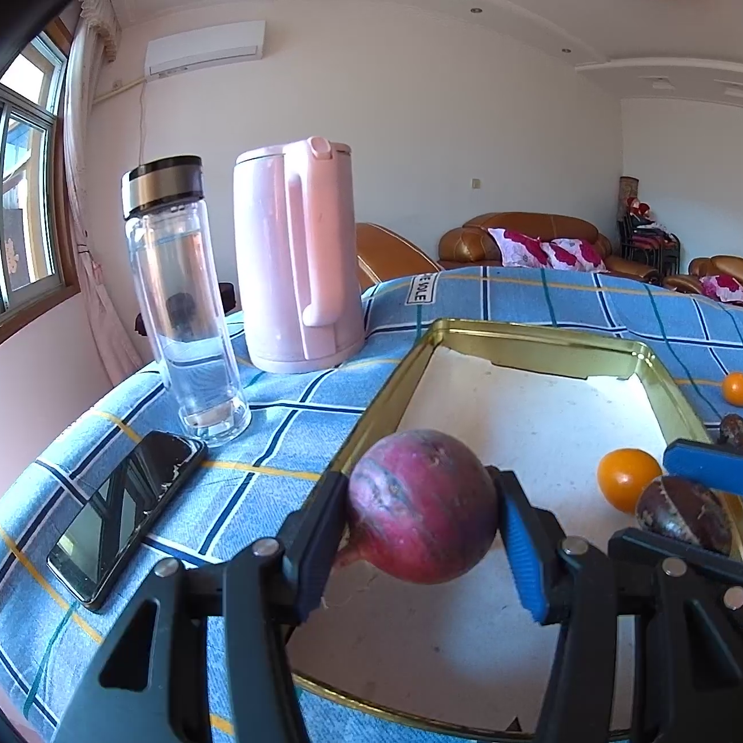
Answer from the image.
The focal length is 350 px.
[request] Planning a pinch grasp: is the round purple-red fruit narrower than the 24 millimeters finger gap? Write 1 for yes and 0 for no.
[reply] 0
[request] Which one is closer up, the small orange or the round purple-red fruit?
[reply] the round purple-red fruit
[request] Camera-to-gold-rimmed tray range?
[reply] roughly 254 millimeters
